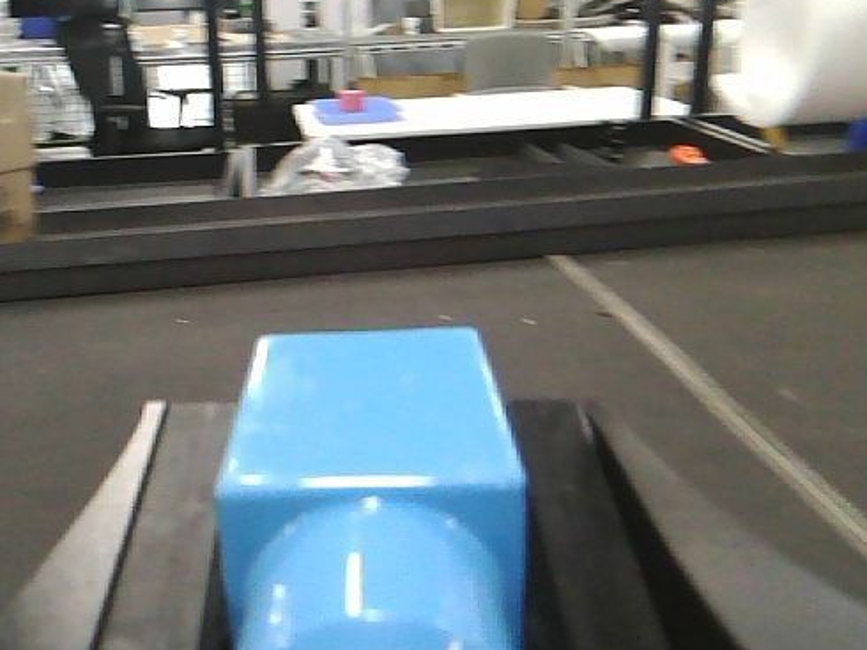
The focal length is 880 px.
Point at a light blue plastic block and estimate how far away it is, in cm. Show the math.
Position in the image: (370, 495)
Edges: (218, 504), (526, 504)
Size in the image = 526 - 218 = 308 px
Real size: about 2.8 cm
Distance from the camera = focal length * real size / size in the image = 880 * 2.8 / 308 = 8.0 cm
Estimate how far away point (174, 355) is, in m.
0.914
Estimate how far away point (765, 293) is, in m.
1.011
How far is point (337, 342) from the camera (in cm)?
10.8
